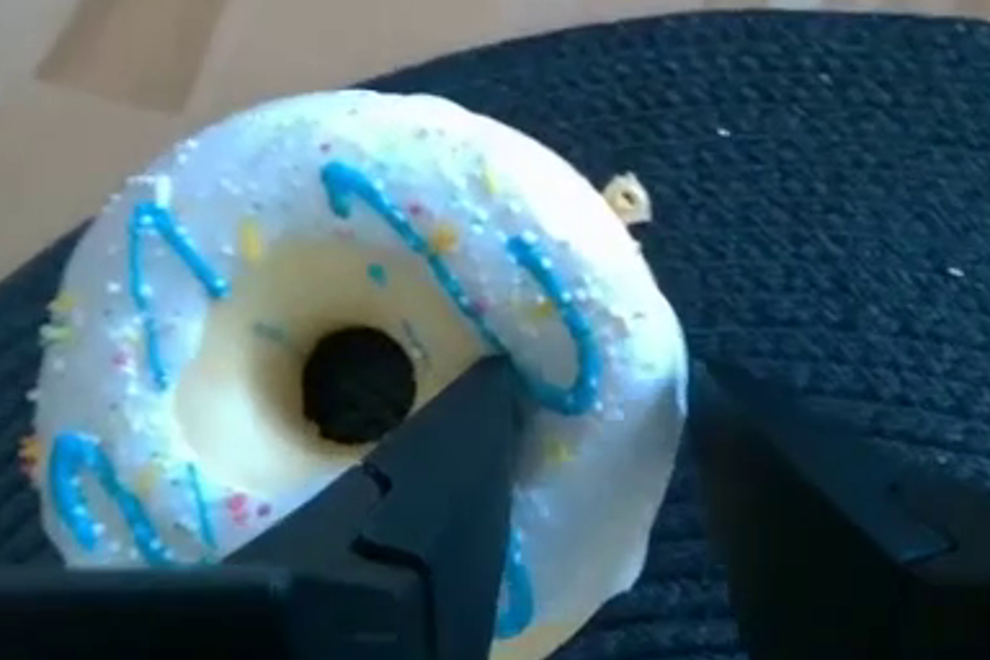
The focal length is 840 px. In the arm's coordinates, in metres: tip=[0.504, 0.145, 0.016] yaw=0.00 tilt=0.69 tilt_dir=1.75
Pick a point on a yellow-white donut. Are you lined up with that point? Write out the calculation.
Yellow-white donut: at (357, 207)
Going straight down, the gripper lands at: (614, 390)
Offset right in the picture ≈ -0.028 m
Offset up in the picture ≈ 0.018 m
Picture right, in the arm's axes = (cos(yaw), sin(yaw)) = (cos(0.00), sin(0.00)) = (1.000, 0.000)
Picture up, in the arm's axes = (-sin(yaw), cos(yaw)) = (0.000, 1.000)
Move = offset right × picture right + offset up × picture up = -0.028 × (1.000, 0.000) + 0.018 × (0.000, 1.000) = (-0.028, 0.018) m
Goal = tip + move = (0.504, 0.145) + (-0.028, 0.018) = (0.476, 0.163) m
Distance to move = √((-0.028)² + 0.018²) = 0.033 m
Lined up (within 0.02 m)? 0.033 ≥ 0.02, so no
